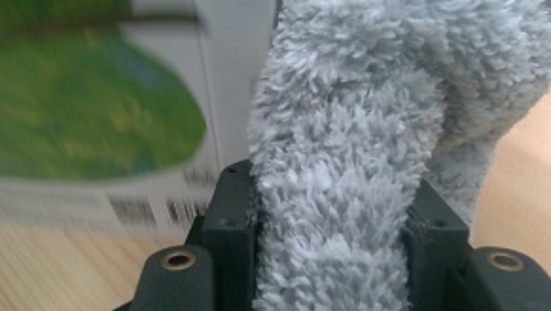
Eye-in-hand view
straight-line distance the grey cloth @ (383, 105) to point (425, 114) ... 0.8 cm
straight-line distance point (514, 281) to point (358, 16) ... 5.1 cm
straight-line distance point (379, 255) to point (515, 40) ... 4.6 cm
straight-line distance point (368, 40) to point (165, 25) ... 5.0 cm
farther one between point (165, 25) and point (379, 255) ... point (165, 25)
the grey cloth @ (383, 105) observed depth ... 7.7 cm
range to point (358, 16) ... 7.4 cm
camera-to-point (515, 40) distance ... 7.5 cm
